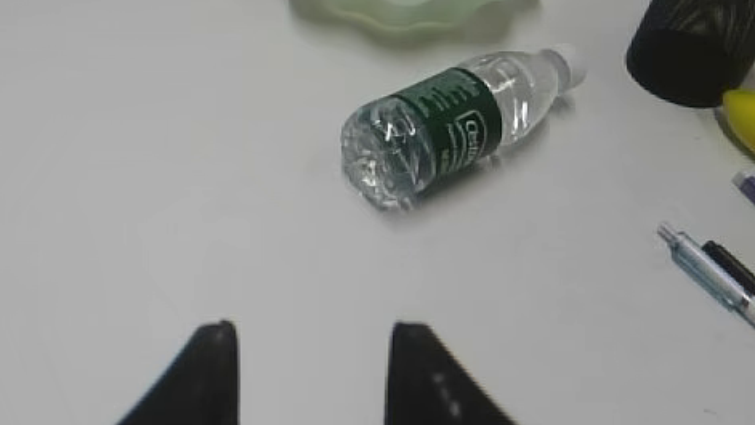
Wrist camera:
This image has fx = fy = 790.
the black pen at (726, 260) L/R of the jaws	Right
range to the bottle	0.439 meters
remaining stroke from the jaw tips to the black pen at (726, 260)	0.302 meters
the bottle horizontal side vs hand	Right
